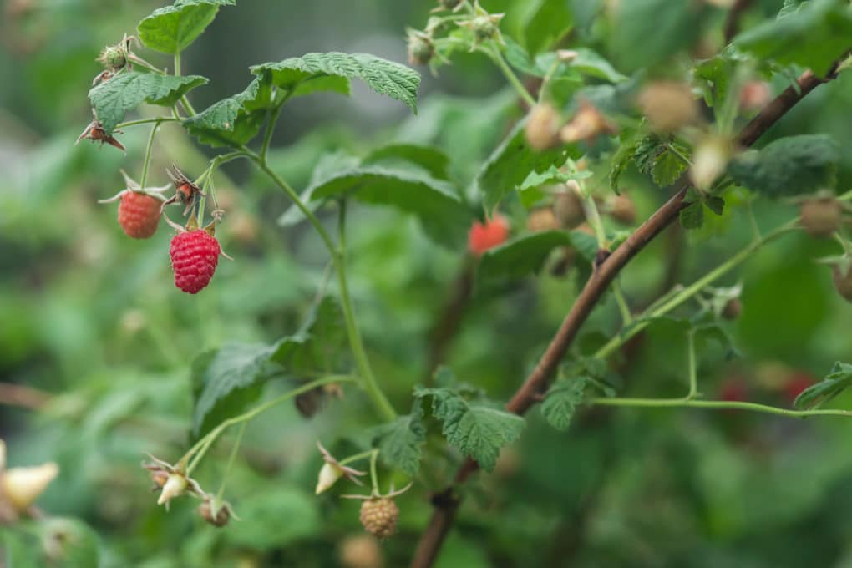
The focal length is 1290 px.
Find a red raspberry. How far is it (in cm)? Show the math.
Location: (194, 259)
Opposite edges: (190, 293), (198, 229)
Apparent span = √((198 − 190)² + (293 − 229)²) = 64 px
Actual span ≈ 1.8 cm
Depth = focal length × actual span / apparent span = 1290 × 1.8 / 64 = 36.3 cm
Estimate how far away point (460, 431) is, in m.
0.372
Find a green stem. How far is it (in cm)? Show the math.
Location: (345, 293)
Opposite edges: (248, 149), (393, 418)
Apparent span = √((393 − 248)² + (418 − 149)²) = 306 px
Actual span ≈ 10.1 cm
Depth = focal length × actual span / apparent span = 1290 × 10.1 / 306 = 42.6 cm
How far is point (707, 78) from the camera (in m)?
0.353
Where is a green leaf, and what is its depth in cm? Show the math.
Location: (342, 74)
Opposite edges: (251, 68), (418, 81)
Apparent span = √((418 − 251)² + (81 − 68)²) = 168 px
Actual span ≈ 4.7 cm
Depth = focal length × actual span / apparent span = 1290 × 4.7 / 168 = 36.1 cm
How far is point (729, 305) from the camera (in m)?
0.424
